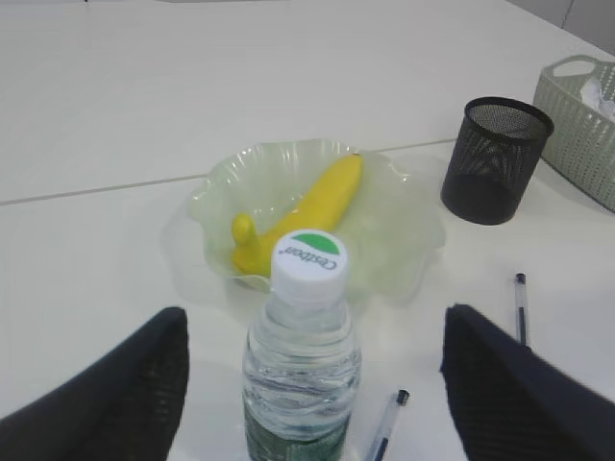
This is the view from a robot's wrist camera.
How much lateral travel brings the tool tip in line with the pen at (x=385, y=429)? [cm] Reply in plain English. About 5 cm right.
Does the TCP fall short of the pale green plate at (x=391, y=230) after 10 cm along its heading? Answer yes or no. yes
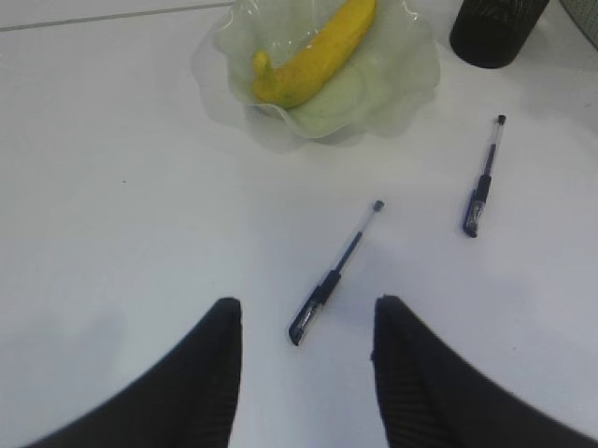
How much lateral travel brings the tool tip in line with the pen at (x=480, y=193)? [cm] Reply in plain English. About 16 cm right.
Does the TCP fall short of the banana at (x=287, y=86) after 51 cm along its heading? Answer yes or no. no
